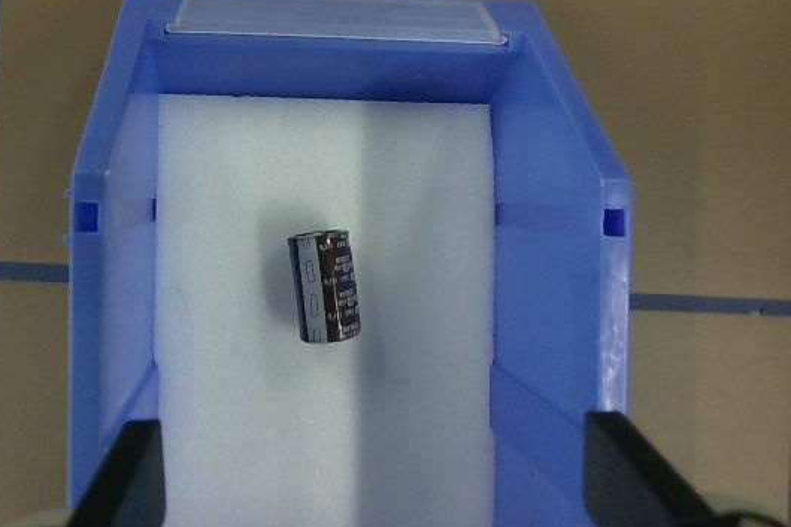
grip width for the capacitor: 29mm
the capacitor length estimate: 53mm
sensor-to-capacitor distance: 331mm
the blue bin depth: 319mm
